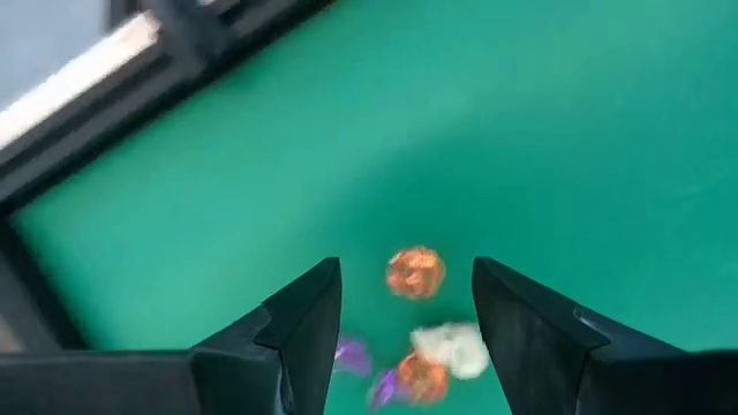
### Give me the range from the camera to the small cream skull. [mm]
roughly 155 mm

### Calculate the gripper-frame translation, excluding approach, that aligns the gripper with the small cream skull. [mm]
right: 22 mm, then down: 50 mm

